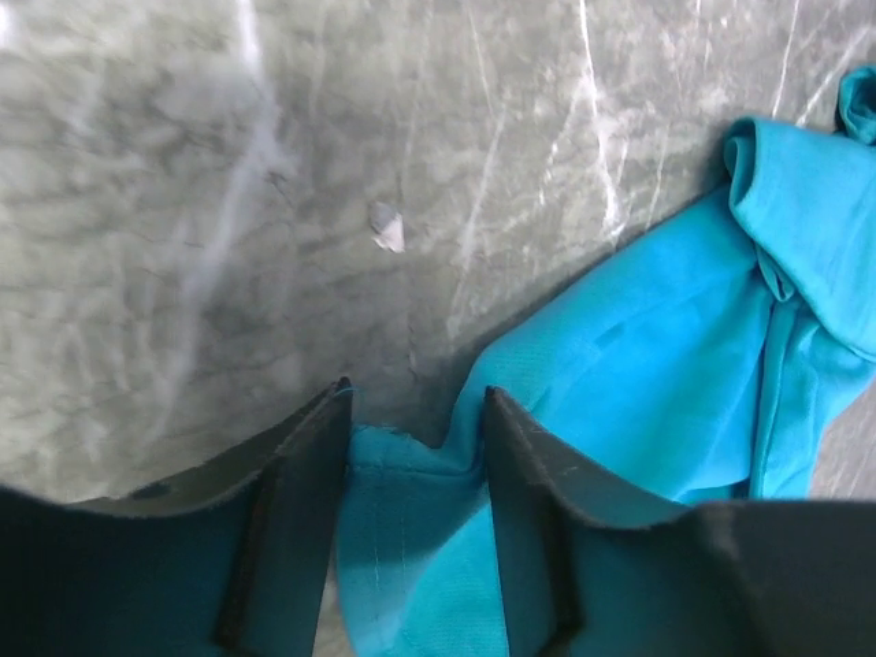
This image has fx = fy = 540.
How far away along the pointing direction is the teal cloth seen at x=698, y=362 from the gripper fingertips, in m? Round it. Digits only. 0.06
In the left-right direction, how far is the teal cloth seen at x=698, y=362 from the fingers, in m? Round it. Digits only. Positive means right. 0.12
